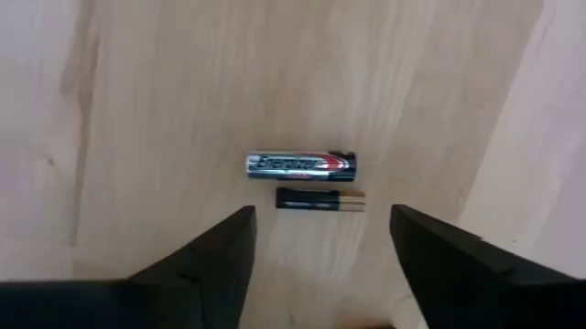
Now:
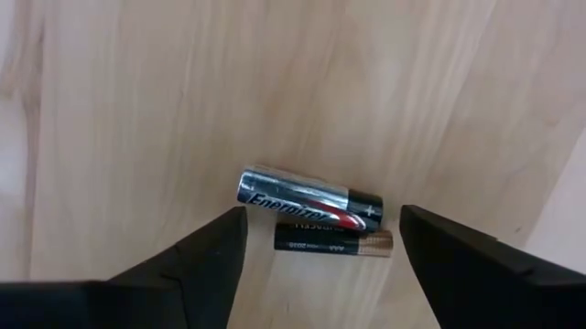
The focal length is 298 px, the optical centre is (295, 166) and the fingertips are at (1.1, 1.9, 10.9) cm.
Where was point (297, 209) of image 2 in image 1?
[292, 174]
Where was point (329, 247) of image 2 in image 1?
[317, 204]
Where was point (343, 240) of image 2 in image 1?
[328, 198]
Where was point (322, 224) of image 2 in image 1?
[311, 186]
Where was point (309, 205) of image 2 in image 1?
[300, 168]
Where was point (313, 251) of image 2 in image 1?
[305, 209]
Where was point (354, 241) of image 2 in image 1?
[336, 199]
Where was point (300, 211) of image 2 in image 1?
[294, 175]
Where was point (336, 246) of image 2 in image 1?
[322, 203]
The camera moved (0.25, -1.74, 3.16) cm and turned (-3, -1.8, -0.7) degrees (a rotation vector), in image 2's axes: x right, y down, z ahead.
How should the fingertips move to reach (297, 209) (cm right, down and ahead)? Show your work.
Match in image 1: (292, 174)
Lens distortion: small
Corrected for the turn = (292, 174) rotated by (3, 1.8, 0.7) degrees = (301, 158)
Shift in y = 158 − 209 = -51 px
Pixels from centre = 158 − 166 = -8 px
Depth = (focal length × move down − pixels from centre × move ahead) / shift = (298 × (-1.74) − (-8) × 3.16) / (-51) = (-518.52 − (-25.28)) / (-51) = -493.24 / (-51) = 9.7 cm
Right of the camera = (x − centre x) × depth / focal length = (297 − 295) × 9.7 / 298 = 0.1 cm
Down from the camera = (y − centre y) × depth / focal length = (209 − 166) × 9.7 / 298 = 1.4 cm
From the fingertips = (right, down, depth) − fingertips = (0.1, 1.4, 9.7) − (1.1, 1.9, 10.9) = (-1.0, -0.5, -1.2) cm
Is that point where the fingertips would close? yes
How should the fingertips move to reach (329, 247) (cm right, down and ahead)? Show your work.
Match in image 1: (317, 204)
Lens distortion: small
Corrected for the turn = (317, 204) rotated by (3, 1.8, 0.7) degrees = (326, 189)
Shift in y = 189 − 247 = -58 px
Pixels from centre = 189 − 166 = 23 px
Depth = (focal length × move down − pixels from centre × move ahead) / shift = (298 × (-1.74) − 23 × 3.16) / (-58) = (-518.52 − 72.68) / (-58) = -591.2 / (-58) = 10.2 cm
Right of the camera = (x − centre x) × depth / focal length = (329 − 295) × 10.2 / 298 = 1.2 cm
Down from the camera = (y − centre y) × depth / focal length = (247 − 166) × 10.2 / 298 = 2.8 cm
From the fingertips = (right, down, depth) − fingertips = (1.2, 2.8, 10.2) − (1.1, 1.9, 10.9) = (0.1, 0.9, -0.7) cm
Is that point where the fingertips would close? yes
